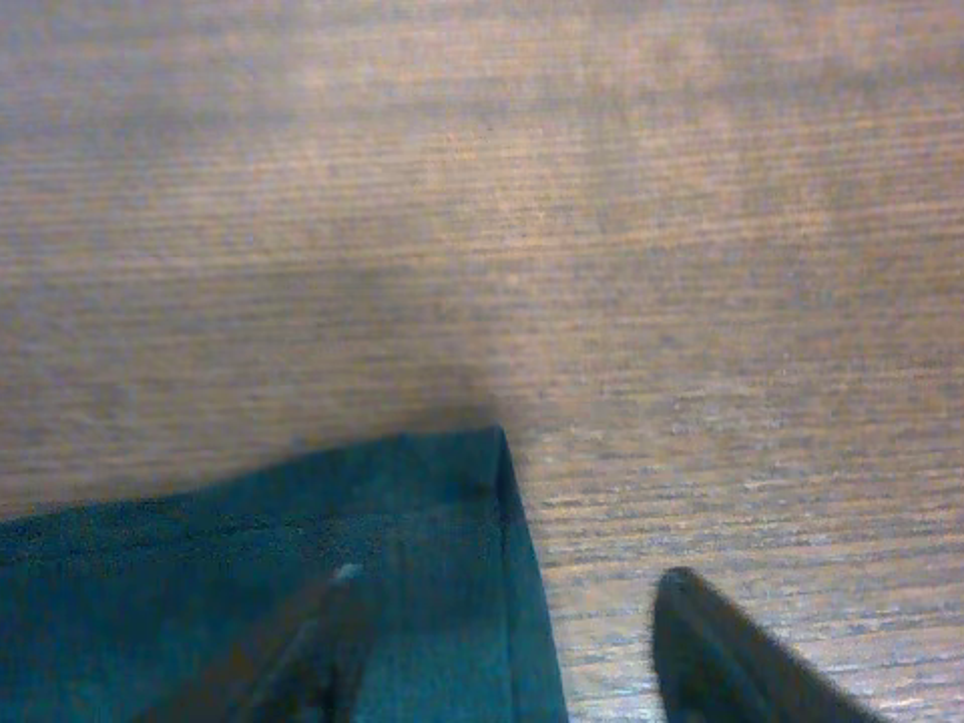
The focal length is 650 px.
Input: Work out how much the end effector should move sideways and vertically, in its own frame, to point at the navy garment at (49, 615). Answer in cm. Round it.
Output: left 9 centimeters / down 3 centimeters
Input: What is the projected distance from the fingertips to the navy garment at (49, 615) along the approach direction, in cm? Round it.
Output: ~2 centimeters
